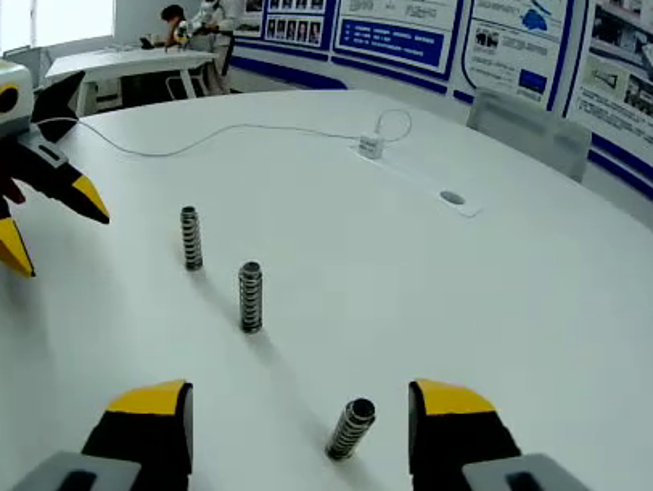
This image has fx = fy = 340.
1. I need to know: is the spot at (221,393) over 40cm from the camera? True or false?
False.
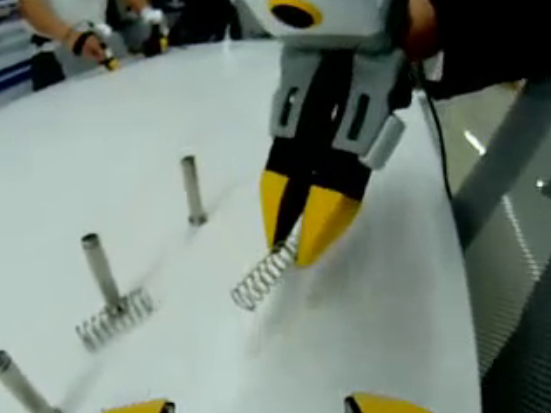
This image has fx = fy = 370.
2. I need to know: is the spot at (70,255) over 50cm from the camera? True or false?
False.
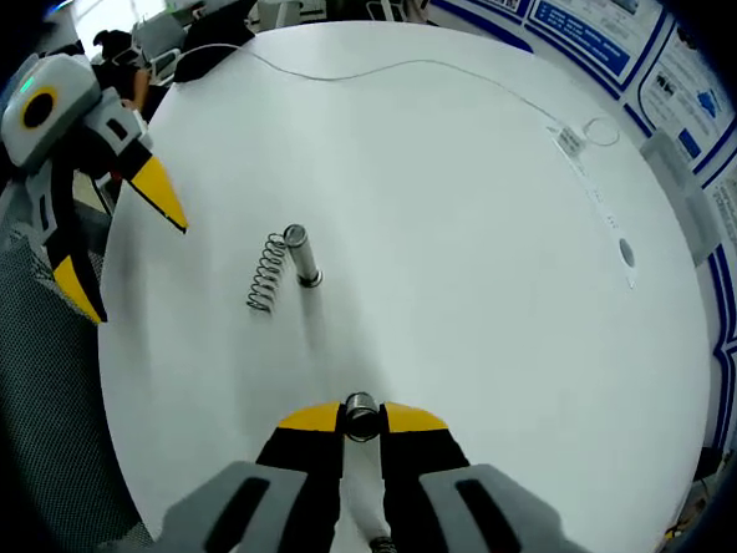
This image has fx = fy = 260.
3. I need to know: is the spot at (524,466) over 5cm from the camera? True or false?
True.
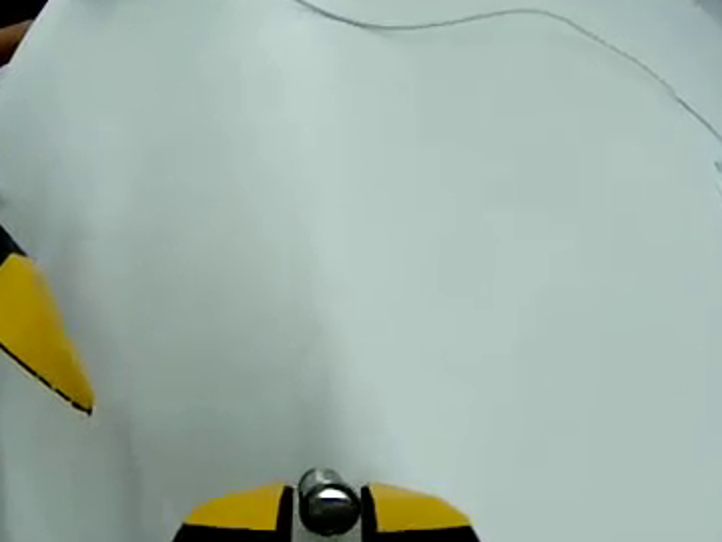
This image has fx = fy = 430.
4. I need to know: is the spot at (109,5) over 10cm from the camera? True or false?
True.
